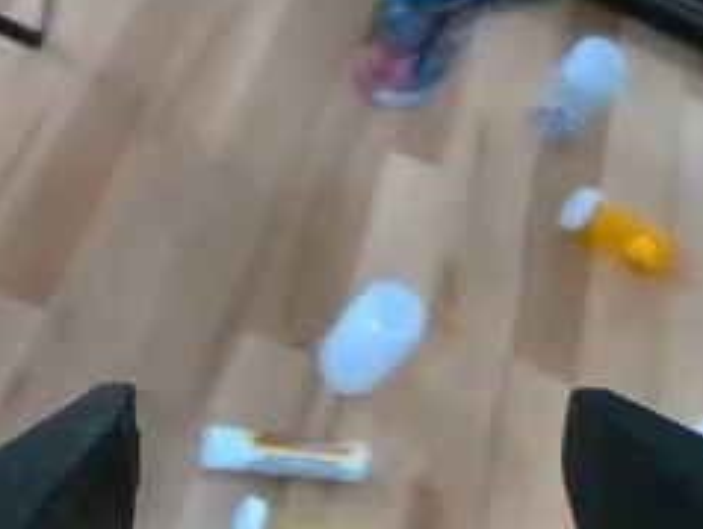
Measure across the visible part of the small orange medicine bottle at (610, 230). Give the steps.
Real size ≈ 7.1 cm
Opposite edges: (565, 202), (670, 268)
Size in pixels = √((670 - 565)² + (268 - 202)²) = 124 px
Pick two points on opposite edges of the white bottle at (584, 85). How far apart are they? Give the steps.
Real size ≈ 7.0 cm
Opposite edges: (555, 142), (607, 43)
Size in pixels = √((607 - 555)² + (142 - 43)²) = 112 px
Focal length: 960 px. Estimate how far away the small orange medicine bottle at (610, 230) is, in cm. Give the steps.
Distance = focal length · real size / size in pixels = 960 · 7.1 / 124 = 55.0 cm
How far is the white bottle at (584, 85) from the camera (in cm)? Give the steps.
Distance = focal length · real size / size in pixels = 960 · 7.0 / 112 = 60.0 cm
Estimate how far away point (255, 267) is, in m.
0.481
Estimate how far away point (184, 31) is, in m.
0.543
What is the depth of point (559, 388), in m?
0.498
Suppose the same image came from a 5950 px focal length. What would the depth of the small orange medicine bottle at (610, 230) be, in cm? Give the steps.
Distance = focal length · real size / size in pixels = 5950 · 7.1 / 124 = 340.7 cm
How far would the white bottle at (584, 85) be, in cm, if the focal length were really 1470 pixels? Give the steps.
Distance = focal length · real size / size in pixels = 1470 · 7.0 / 112 = 91.9 cm
